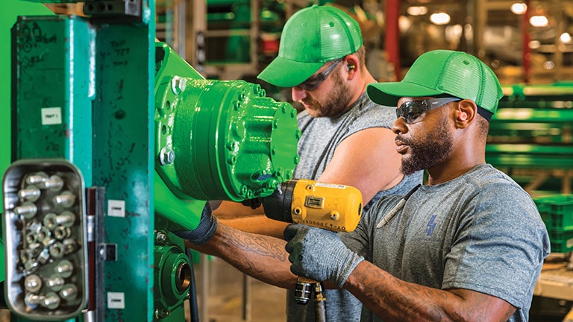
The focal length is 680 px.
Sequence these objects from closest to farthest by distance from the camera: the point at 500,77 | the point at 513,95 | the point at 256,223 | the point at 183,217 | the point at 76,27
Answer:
1. the point at 76,27
2. the point at 183,217
3. the point at 256,223
4. the point at 513,95
5. the point at 500,77

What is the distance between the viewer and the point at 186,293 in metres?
2.03

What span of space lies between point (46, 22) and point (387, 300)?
1.16m

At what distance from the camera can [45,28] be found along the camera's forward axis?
4.25 feet

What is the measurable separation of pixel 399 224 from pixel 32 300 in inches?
48.7

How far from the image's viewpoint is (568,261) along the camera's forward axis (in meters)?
3.70

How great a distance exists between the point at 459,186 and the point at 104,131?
1127mm

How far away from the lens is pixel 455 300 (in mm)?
1813

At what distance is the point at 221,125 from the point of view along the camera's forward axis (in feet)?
4.96

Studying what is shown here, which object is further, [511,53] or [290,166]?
[511,53]

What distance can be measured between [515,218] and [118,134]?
1.10 meters

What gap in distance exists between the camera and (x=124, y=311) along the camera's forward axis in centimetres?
140

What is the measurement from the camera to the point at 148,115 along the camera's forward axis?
136 centimetres

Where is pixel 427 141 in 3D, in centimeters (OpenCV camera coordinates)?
(45, -6, 215)

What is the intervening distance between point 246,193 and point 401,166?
0.77m

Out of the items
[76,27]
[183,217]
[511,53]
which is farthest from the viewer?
[511,53]

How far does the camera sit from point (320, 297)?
1980mm

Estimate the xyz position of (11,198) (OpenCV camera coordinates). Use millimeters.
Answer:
(-511, 70, 1257)

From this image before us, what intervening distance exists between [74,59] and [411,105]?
3.89ft

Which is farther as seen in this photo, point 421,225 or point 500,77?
point 500,77

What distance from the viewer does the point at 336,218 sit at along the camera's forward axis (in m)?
1.77

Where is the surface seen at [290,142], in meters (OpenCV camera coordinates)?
(0.01, -0.05, 1.72)

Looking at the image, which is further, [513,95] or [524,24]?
[524,24]
